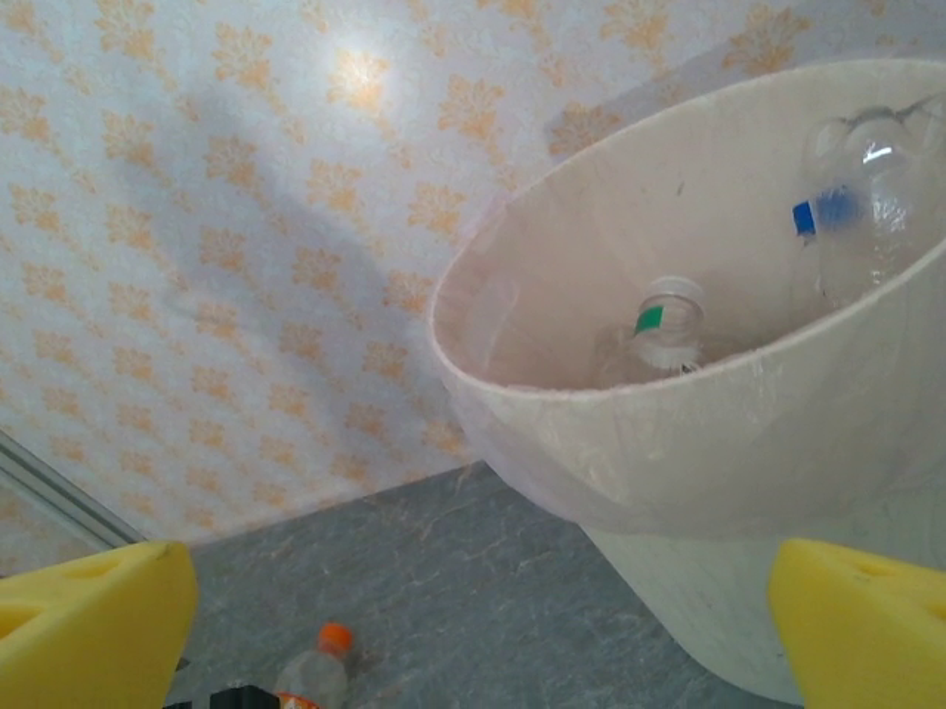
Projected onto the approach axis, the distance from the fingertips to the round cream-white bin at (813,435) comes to 8.7 centimetres.
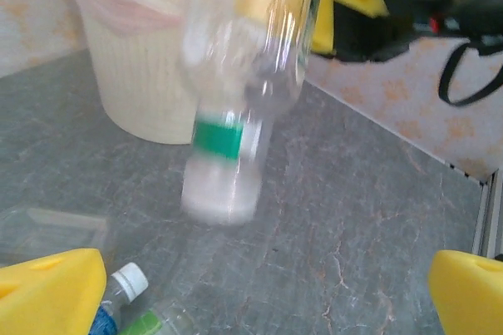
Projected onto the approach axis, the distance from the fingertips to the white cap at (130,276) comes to 14.4 centimetres.
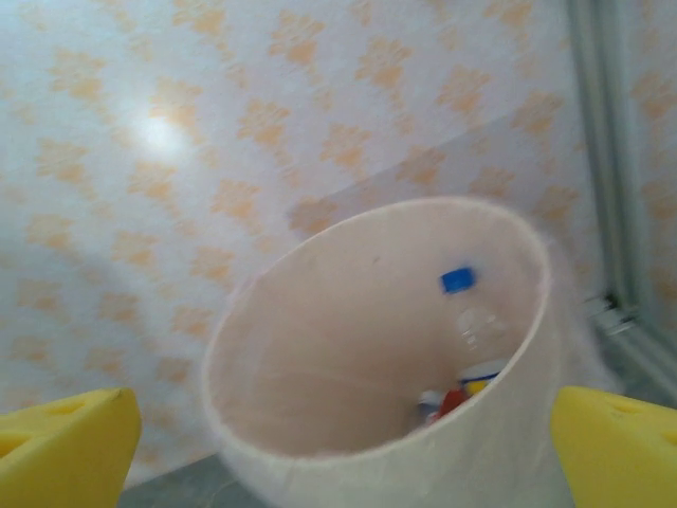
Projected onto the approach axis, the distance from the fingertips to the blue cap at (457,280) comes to 26.5 centimetres.
